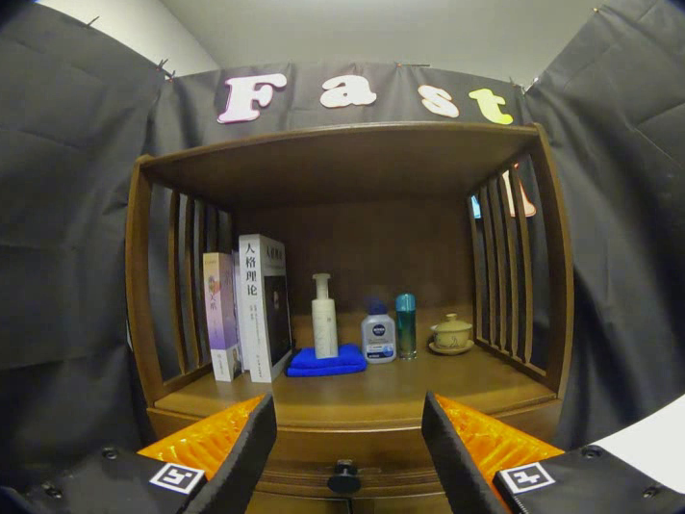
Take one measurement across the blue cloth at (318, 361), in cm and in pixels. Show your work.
Physical size: about 12.4 cm
Edge pixels: (290, 364), (363, 357)
Size in pixels = sqrt((363 - 290)^2 + (364 - 357)^2) = 73 px
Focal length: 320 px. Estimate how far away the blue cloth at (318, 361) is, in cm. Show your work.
Depth = focal length * physical size / size in pixels = 320 * 12.4 / 73 = 54.4 cm
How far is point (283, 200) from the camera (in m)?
0.605
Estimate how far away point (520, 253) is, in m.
0.416
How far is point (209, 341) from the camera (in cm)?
44.9
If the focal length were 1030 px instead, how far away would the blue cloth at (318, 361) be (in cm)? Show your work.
Depth = focal length * physical size / size in pixels = 1030 * 12.4 / 73 = 175.0 cm
